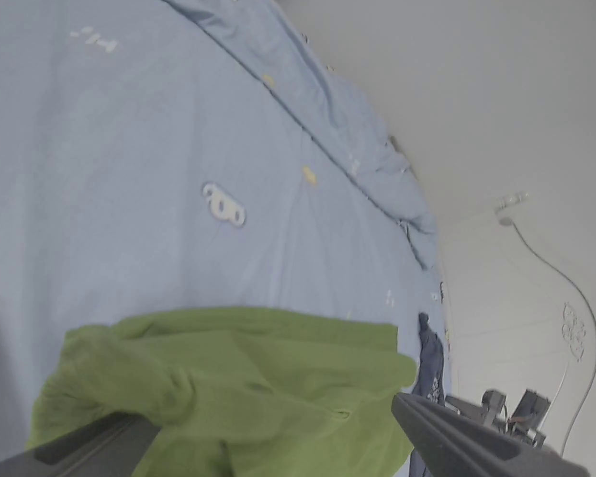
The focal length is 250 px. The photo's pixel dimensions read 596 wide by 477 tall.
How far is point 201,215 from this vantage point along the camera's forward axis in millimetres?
206

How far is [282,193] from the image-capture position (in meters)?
0.31

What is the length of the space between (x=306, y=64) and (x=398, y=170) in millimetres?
381

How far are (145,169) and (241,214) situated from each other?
100 millimetres

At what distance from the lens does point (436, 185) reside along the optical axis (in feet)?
5.06

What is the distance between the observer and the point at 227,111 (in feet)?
0.94

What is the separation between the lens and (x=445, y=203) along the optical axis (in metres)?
1.41

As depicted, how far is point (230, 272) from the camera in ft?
0.69

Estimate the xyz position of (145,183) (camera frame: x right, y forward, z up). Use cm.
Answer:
(-11.8, 17.4, 4.7)

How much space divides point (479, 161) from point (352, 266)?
1560 mm

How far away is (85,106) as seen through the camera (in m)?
0.15

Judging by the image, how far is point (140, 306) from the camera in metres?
0.14

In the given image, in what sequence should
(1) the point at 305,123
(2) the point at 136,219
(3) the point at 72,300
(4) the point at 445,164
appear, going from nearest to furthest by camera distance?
1. (3) the point at 72,300
2. (2) the point at 136,219
3. (1) the point at 305,123
4. (4) the point at 445,164

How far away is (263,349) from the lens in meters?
0.18

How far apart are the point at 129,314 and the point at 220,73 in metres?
0.33

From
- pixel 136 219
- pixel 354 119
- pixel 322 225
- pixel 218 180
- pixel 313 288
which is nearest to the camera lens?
pixel 136 219

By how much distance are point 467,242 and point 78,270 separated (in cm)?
144.1

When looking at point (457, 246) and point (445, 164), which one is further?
point (445, 164)

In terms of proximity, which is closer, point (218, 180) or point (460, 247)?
point (218, 180)

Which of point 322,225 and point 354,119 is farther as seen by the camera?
point 354,119

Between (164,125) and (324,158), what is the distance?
0.32 metres

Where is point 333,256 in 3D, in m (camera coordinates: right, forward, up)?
(0.053, 0.362, -0.026)

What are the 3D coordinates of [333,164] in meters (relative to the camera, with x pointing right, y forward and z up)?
(0.073, 0.500, 0.151)
